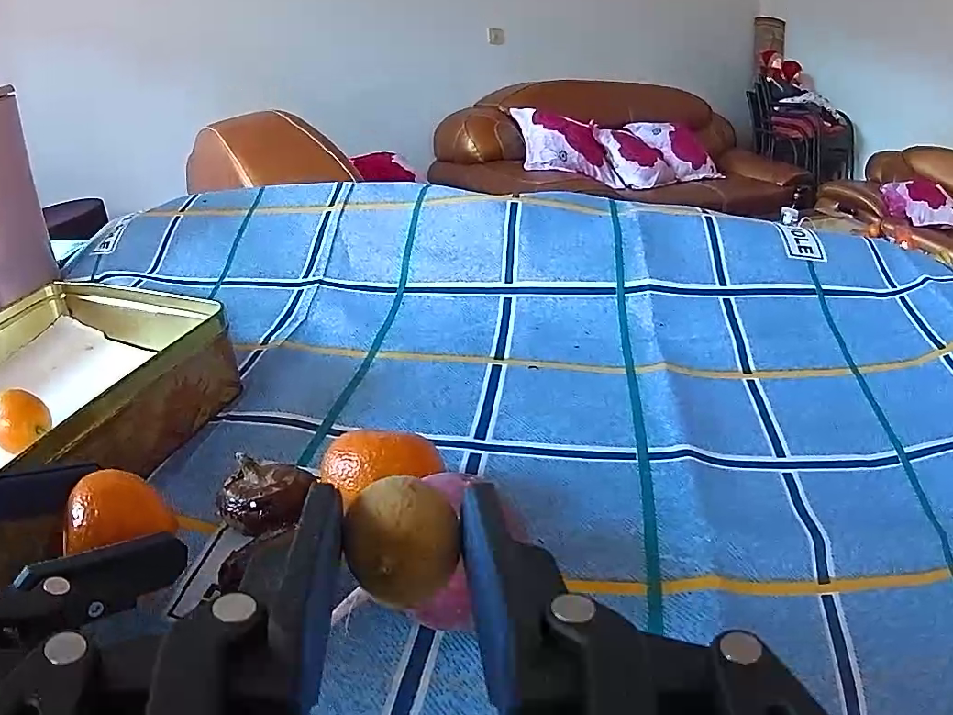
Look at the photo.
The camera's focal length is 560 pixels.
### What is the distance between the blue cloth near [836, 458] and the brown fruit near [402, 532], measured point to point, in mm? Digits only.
244

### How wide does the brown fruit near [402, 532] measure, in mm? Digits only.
26

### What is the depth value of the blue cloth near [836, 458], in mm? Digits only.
216

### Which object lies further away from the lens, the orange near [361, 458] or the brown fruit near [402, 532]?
orange

